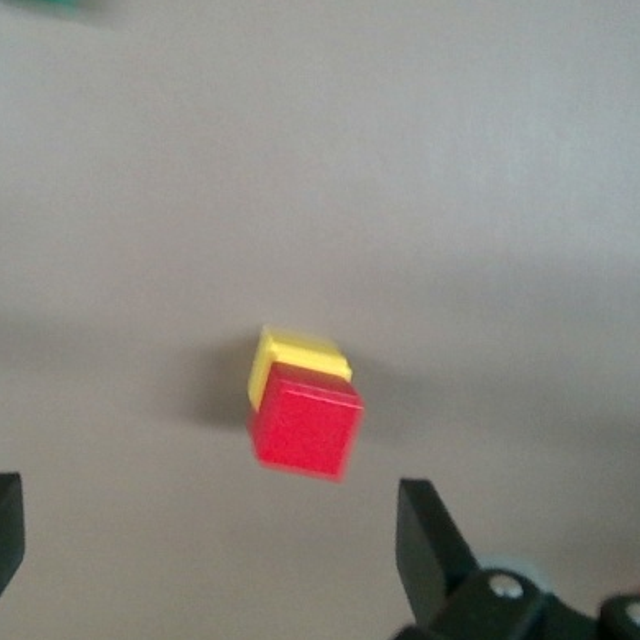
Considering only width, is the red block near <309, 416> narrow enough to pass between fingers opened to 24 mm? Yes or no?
no
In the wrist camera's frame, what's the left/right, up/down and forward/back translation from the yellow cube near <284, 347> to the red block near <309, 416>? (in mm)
right: 10 mm, down: 30 mm, back: 66 mm
